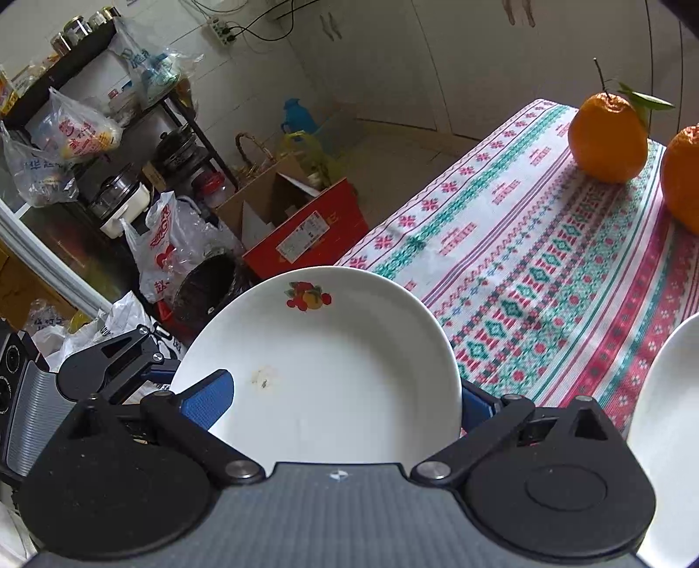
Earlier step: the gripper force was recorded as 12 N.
From the camera, how far is the plate @ [331, 367], in cm? Format: JSON Answer: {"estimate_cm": 17.3}
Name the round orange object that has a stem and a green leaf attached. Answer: It is an orange citrus fruit, like a mandarin.
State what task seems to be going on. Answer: Handling a plate at a table
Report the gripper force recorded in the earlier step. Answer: The recorded gripper force was 12 N.
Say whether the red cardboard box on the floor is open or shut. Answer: The red cardboard box is open.
